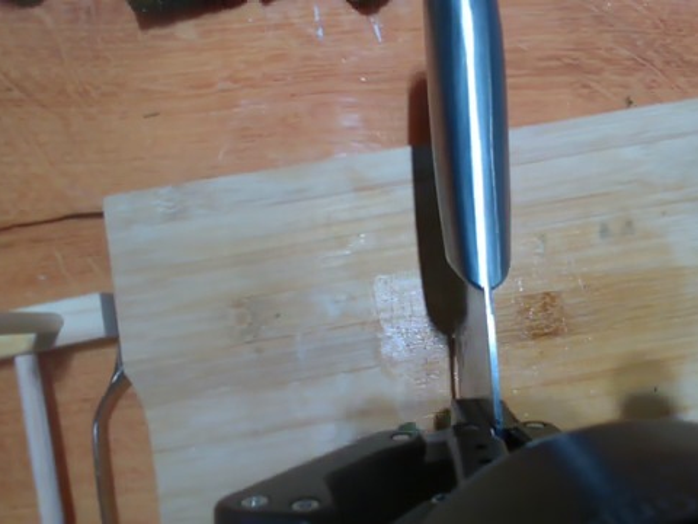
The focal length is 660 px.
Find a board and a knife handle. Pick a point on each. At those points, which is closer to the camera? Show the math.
Board: pixel (288, 303), depth ~ 28.2 cm
Knife handle: pixel (466, 67), depth ~ 18.4 cm
Depths: 18.4 < 28.2
Answer: knife handle
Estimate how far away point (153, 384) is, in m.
0.279
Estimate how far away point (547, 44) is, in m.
0.306
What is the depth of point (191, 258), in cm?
28.4
